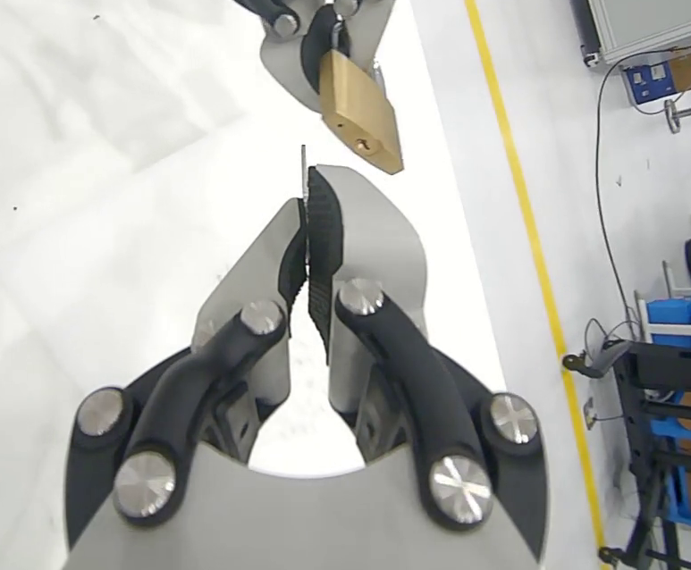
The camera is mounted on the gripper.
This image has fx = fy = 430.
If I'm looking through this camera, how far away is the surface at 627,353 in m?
2.17 metres

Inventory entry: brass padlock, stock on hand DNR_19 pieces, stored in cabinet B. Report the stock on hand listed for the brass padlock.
The stock on hand is DNR_19 pieces.

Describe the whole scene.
A grey and black robot gripper pinches a thin metallic item over a bright white surface, while a second gripper opposite it holds a brass-coloured padlock. On the right, a yellow line runs along a pale floor, with cables and black and blue equipment beyond it.

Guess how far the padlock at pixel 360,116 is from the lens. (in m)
0.15 metres

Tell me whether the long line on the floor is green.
No, it isn't green.

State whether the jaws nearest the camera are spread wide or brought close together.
The nearest jaws are brought close together around a thin item.

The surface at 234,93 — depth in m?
0.31 metres

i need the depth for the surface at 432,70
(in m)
1.58 metres

